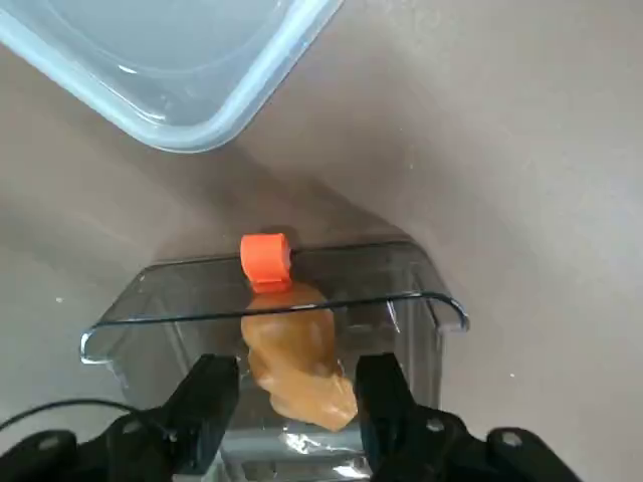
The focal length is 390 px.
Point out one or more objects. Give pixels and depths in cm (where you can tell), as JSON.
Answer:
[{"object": "small clear drawer", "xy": [422, 292]}, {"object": "orange latch", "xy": [265, 257], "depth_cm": 13.5}]

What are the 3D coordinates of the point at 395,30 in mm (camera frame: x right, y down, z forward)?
(23, -70, 126)

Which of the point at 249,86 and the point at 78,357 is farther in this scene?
the point at 78,357

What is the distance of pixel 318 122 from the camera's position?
0.14m

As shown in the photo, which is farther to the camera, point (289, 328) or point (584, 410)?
point (584, 410)

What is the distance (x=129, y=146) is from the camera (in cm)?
14.5

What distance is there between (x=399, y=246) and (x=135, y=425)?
0.11 meters

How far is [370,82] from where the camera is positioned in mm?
134

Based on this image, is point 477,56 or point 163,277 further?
point 163,277

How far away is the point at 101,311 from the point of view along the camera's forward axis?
18.3 centimetres

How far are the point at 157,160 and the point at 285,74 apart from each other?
2.31 inches

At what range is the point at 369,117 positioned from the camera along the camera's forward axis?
0.14 meters

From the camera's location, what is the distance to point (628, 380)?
0.20 metres

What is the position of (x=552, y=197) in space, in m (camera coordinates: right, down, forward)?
(0.090, -0.019, 0.153)

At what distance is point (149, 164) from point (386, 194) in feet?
0.30

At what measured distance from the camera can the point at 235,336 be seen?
191mm

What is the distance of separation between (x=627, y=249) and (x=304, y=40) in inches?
6.16

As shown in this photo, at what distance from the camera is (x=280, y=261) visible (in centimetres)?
13.6
